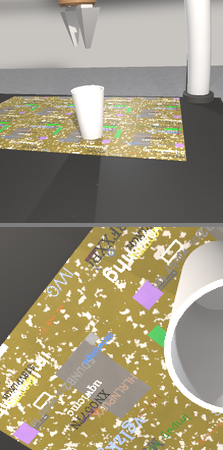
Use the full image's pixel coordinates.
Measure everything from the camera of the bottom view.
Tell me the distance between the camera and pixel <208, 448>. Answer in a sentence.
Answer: I'd say 14.1 inches.
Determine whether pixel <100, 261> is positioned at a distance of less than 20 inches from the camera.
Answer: yes
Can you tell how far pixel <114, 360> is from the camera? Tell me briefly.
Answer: Roughly 13.1 inches from the viewpoint.
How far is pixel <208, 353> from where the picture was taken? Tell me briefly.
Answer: 10.0 inches or so.
